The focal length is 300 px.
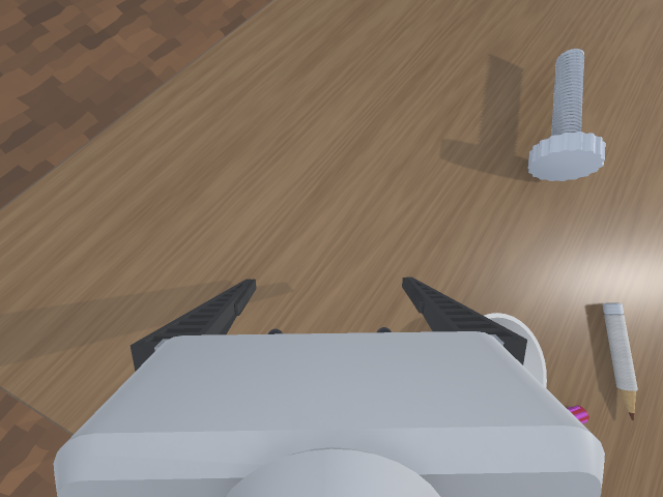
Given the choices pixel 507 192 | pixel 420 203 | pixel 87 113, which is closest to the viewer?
pixel 420 203

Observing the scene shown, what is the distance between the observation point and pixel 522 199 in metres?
0.251

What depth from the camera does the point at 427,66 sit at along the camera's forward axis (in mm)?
242

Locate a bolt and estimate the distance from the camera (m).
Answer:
(567, 117), 0.239 m

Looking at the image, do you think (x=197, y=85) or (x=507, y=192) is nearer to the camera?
(x=197, y=85)

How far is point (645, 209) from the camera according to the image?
298mm

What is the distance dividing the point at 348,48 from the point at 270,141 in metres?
0.100

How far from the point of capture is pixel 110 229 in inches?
6.31

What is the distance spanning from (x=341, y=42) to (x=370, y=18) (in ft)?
0.123

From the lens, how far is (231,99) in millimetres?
190

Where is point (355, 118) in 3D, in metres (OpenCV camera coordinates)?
(0.018, -0.094, 0.215)

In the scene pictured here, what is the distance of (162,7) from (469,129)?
1.289 meters

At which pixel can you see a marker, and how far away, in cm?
(621, 354), 24.5 cm

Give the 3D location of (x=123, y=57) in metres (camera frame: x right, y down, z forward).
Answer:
(-0.679, -0.625, 0.974)

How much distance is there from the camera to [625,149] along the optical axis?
30.2cm

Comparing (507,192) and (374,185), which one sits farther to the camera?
(507,192)

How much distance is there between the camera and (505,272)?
234mm

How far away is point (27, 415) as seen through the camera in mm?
775

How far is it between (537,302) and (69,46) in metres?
1.381
